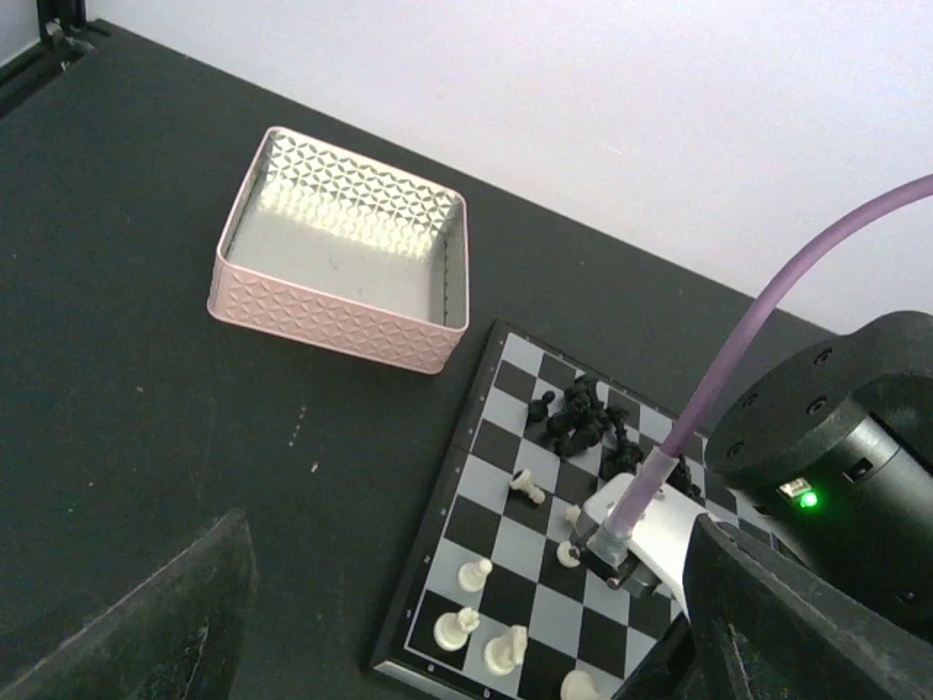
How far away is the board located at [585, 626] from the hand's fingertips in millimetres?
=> 275 mm
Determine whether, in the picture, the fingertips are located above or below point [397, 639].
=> above
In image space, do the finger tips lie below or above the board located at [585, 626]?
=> above
